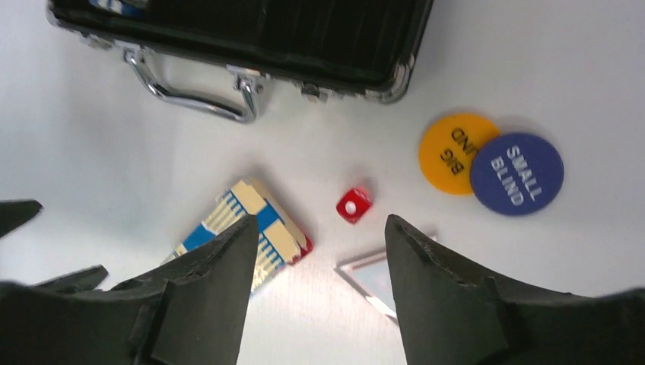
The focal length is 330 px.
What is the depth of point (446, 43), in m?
0.20
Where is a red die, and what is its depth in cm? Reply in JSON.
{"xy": [354, 204], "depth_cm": 20.7}
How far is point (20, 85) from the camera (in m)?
0.34
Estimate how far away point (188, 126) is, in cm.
26.5
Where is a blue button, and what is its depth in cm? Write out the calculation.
Location: (517, 173)
Edge pixels: (513, 215), (521, 133)
Size in pixels = √((521 − 513)² + (215 − 133)²) = 82 px
True size ≈ 4.6 cm
Distance from the camera = focal length × true size ÷ size in pixels = 330 × 4.6 ÷ 82 = 18.5 cm
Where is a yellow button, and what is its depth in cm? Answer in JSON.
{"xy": [449, 152], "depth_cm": 19.5}
